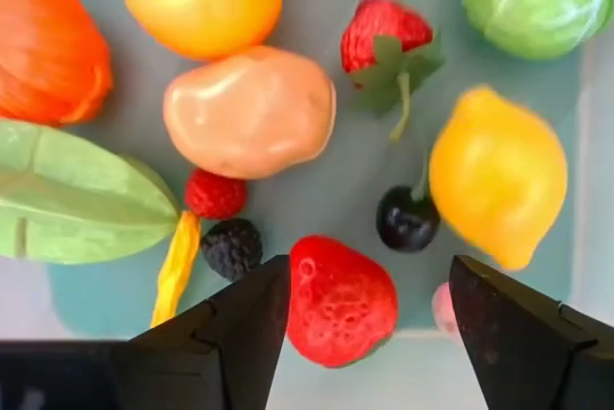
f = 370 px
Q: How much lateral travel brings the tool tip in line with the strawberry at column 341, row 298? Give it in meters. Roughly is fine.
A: 0.01 m left or so.
